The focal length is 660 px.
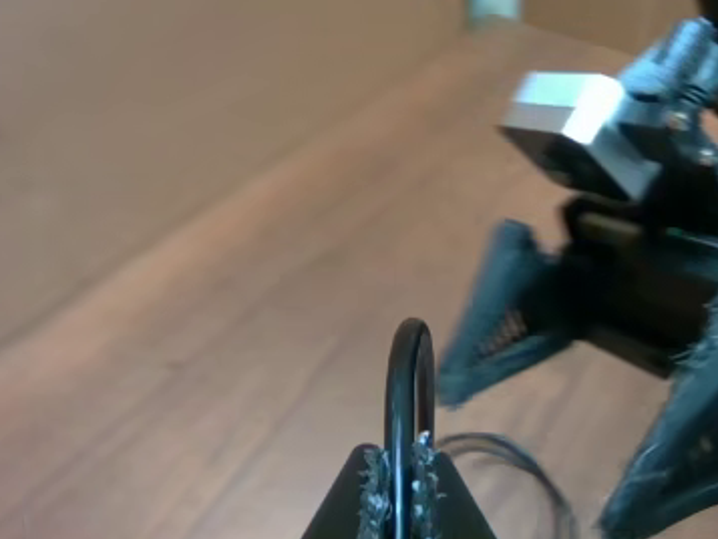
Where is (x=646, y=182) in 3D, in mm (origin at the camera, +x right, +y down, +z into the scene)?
(97, -29, 211)

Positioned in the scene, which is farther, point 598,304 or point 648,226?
point 598,304

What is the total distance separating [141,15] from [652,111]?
1.803ft

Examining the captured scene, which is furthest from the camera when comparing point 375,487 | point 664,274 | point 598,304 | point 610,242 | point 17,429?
point 17,429

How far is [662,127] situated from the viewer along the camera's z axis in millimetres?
185

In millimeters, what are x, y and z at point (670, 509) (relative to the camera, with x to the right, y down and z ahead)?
(92, 70, 186)

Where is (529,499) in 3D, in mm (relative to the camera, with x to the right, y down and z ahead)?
(130, 174, 490)

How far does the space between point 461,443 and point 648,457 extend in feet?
1.181

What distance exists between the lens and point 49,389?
61.6 cm

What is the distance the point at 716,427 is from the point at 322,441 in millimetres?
393

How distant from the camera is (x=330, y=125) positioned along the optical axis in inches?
33.92

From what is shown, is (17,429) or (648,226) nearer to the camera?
(648,226)

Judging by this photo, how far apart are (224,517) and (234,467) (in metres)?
0.041

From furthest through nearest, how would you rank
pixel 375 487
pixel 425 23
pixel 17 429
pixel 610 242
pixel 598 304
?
pixel 425 23 > pixel 17 429 > pixel 598 304 > pixel 610 242 > pixel 375 487

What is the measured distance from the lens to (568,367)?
567 millimetres

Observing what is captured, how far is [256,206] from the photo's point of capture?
0.764 metres

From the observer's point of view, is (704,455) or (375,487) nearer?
(375,487)

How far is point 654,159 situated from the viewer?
0.202 metres

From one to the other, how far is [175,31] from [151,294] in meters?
0.263

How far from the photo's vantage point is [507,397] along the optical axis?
0.554 metres

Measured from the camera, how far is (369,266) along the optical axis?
67.7cm

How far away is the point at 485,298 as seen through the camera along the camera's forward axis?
0.862 feet

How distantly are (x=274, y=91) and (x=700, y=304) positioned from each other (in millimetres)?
634
